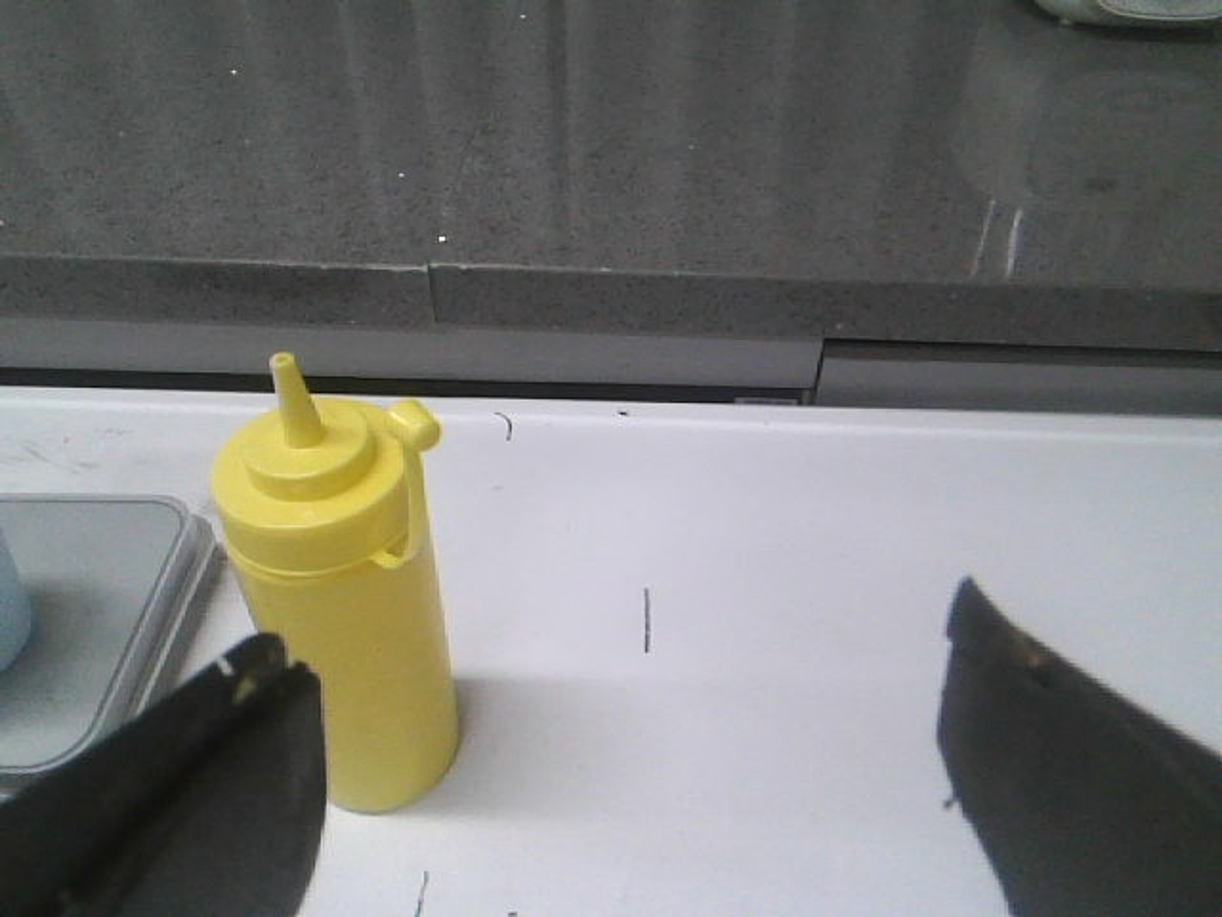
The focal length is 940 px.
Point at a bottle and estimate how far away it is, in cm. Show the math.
Location: (319, 478)
Opposite edges: (241, 587), (435, 576)
Apparent size = √((435 − 241)² + (587 − 576)²) = 194 px
Physical size ≈ 5.9 cm
Depth = focal length × physical size ÷ apparent size = 940 × 5.9 ÷ 194 = 28.6 cm
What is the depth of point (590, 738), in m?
0.399
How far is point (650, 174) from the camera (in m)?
0.595
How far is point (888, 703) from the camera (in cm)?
41.5
